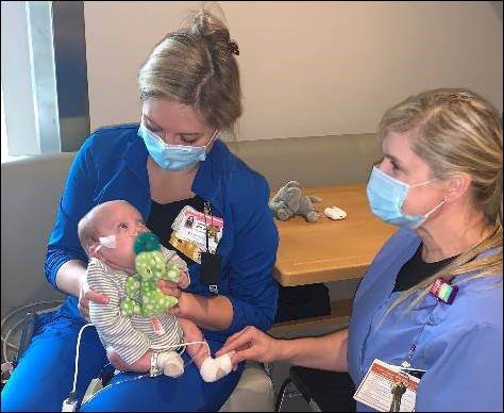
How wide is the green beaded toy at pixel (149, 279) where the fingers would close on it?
Approx. 0.08m
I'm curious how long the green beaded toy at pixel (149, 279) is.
Approx. 0.14m
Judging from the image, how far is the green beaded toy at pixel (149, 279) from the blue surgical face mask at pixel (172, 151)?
Approx. 0.31m
